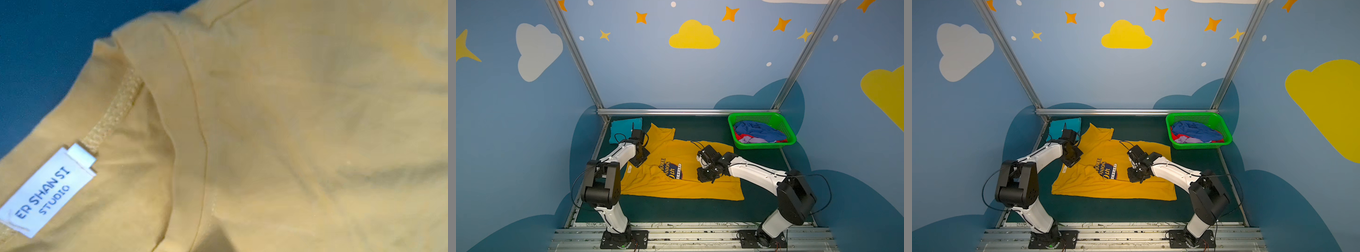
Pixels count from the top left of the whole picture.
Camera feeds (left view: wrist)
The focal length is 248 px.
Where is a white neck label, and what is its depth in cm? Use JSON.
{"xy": [45, 191], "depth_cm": 10.7}
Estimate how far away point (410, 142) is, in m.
0.14
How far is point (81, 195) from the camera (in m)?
0.11
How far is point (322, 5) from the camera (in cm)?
11.4
